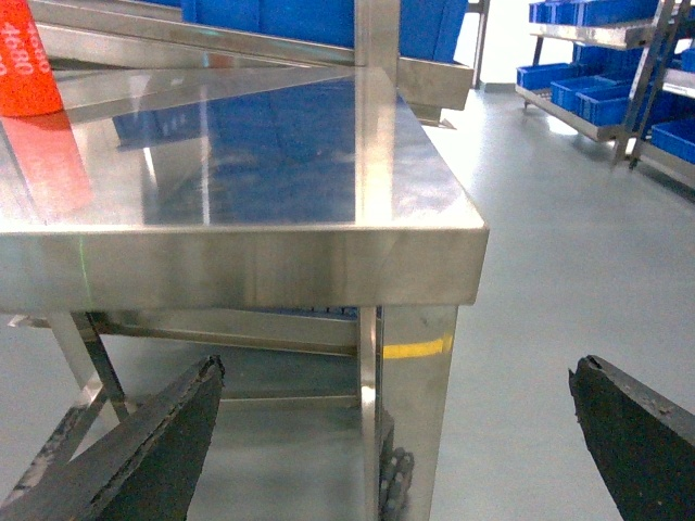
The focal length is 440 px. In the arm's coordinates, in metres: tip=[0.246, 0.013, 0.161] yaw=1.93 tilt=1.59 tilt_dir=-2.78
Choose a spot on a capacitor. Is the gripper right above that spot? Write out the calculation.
Capacitor: at (24, 71)
Where the gripper would land: (392, 387)
Offset right in the picture ~ -0.284 m
Offset up in the picture ~ 0.303 m
Picture right, in the arm's axes = (cos(yaw), sin(yaw)) = (cos(1.93), sin(1.93)) = (-0.352, 0.936)
Picture up, in the arm's axes = (-sin(yaw), cos(yaw)) = (-0.936, -0.352)
Move = offset right * picture right + offset up * picture up = -0.284 * (-0.352, 0.936) + 0.303 * (-0.936, -0.352) = (-0.184, -0.372) m
Target = tip + move = (0.246, 0.013) + (-0.184, -0.372) = (0.062, -0.359) m
Length of the move = sqrt((-0.184)**2 + (-0.372)**2) = 0.415 m
Lined up (within 0.02 m)? 0.415 >= 0.02, so no
